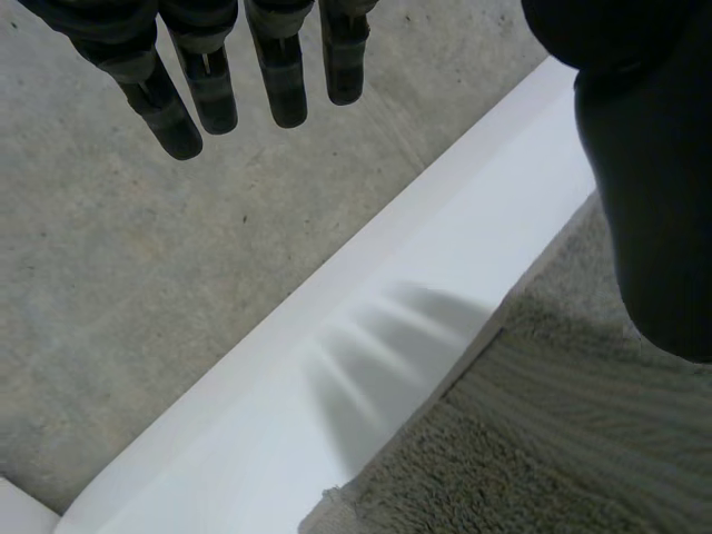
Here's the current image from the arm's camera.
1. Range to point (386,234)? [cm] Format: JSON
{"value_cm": 44.5}
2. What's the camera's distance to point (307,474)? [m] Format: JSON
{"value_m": 0.217}
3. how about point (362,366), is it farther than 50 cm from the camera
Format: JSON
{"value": false}
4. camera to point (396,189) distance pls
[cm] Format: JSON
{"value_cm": 54.5}
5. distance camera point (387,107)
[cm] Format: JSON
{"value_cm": 53.0}
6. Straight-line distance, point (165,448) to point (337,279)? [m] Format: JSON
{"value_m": 0.222}
